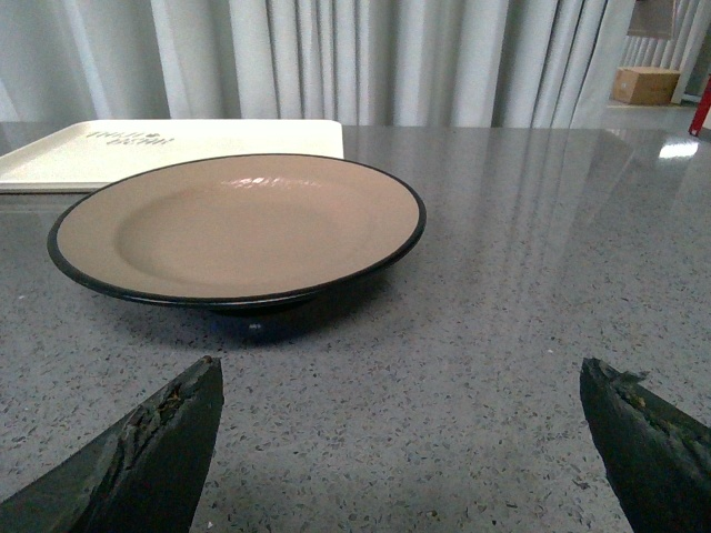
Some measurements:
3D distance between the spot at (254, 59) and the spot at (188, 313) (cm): 52.1
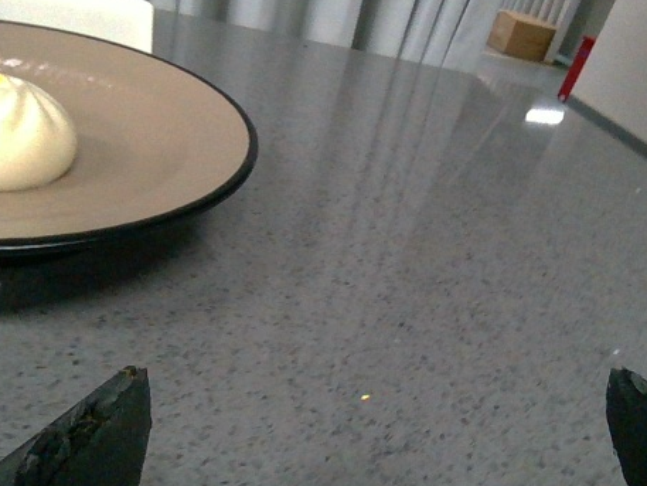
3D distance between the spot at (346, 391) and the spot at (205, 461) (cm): 6.0
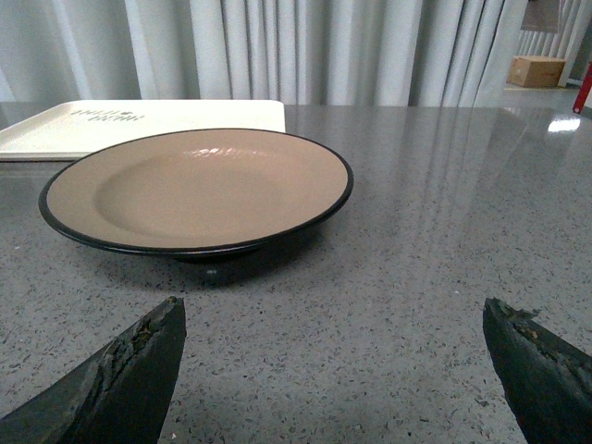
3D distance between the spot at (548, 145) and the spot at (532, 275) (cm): 34.8
